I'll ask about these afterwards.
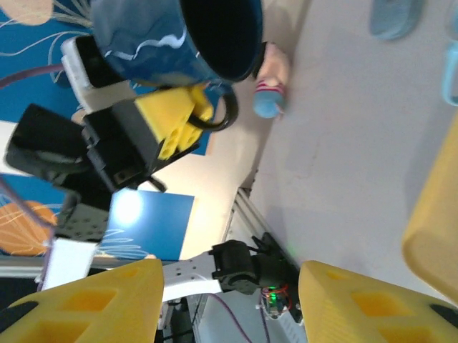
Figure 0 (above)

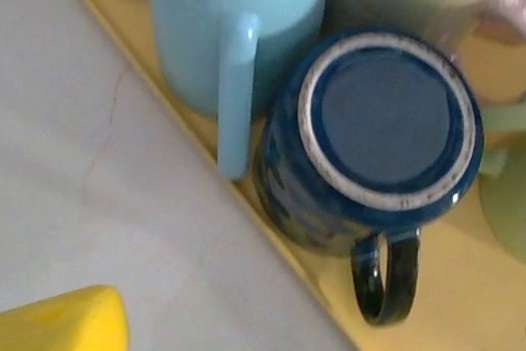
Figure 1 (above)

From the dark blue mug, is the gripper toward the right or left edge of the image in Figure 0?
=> Right
